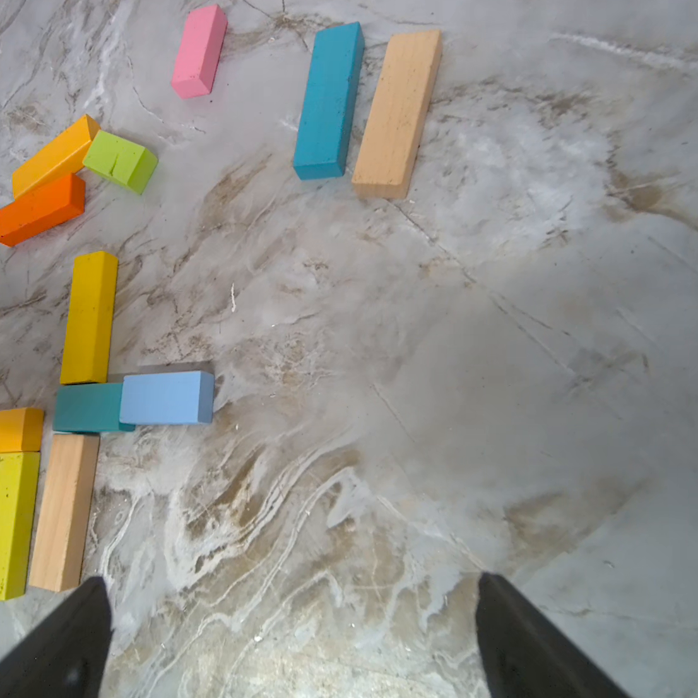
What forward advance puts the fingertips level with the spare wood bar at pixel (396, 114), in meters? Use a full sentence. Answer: The gripper's remaining advance to be level with the spare wood bar at pixel (396, 114) is 0.208 m.
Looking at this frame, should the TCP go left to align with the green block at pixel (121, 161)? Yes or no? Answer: yes
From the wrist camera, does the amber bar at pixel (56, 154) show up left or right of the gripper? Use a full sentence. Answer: To bring the tool in line with the amber bar at pixel (56, 154), nudge it left.
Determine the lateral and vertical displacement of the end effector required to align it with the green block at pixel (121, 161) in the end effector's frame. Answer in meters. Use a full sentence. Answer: To line the gripper up with the green block at pixel (121, 161) in its own frame, it should move 0.134 m left and 0.068 m up.
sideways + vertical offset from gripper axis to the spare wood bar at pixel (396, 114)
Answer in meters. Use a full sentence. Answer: The sideways and vertical offset from the gripper's axis to the spare wood bar at pixel (396, 114) is 0.055 m right and 0.095 m up.
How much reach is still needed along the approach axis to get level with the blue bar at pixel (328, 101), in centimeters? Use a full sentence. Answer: The remaining forward travel before the fingers are even with the blue bar at pixel (328, 101) is 23.4 cm.
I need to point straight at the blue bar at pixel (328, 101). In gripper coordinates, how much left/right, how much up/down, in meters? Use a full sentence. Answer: The alignment correction needed for the blue bar at pixel (328, 101) in gripper coordinates is 0.018 m right and 0.102 m up.
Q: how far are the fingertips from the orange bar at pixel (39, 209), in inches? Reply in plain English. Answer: Straight-line range from the fingertips to the orange bar at pixel (39, 209): 14.5 in.
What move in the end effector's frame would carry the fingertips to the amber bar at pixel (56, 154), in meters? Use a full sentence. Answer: Using the gripper's own axes, the move from the fingertips to the amber bar at pixel (56, 154) is 0.203 m left, 0.070 m up and 0.323 m forward.
